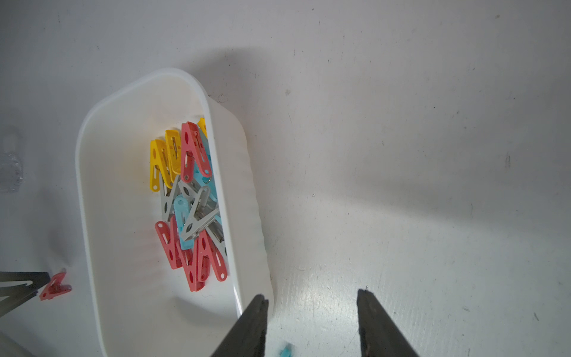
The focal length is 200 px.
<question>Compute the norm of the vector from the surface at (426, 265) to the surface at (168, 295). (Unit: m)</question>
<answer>0.261 m</answer>
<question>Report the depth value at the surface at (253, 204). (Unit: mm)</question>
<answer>186 mm</answer>
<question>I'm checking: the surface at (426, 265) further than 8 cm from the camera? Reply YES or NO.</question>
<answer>YES</answer>
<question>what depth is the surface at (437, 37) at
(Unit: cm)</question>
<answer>15.3 cm</answer>
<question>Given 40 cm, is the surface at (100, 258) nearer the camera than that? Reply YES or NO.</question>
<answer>YES</answer>
